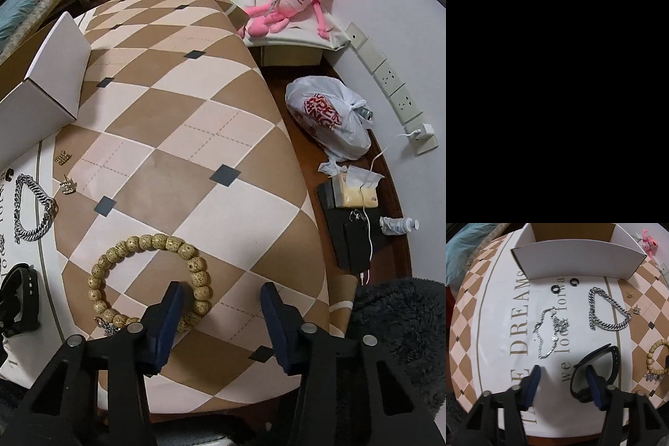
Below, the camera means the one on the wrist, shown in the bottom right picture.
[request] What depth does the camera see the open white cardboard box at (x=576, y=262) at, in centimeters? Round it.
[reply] About 12 cm
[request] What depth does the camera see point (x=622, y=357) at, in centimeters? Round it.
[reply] About 12 cm
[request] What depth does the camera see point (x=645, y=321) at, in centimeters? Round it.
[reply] About 13 cm
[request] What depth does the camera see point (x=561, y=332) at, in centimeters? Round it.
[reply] About 14 cm
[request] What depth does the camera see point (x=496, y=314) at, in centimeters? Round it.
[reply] About 15 cm
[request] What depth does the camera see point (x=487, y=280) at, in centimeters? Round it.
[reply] About 17 cm
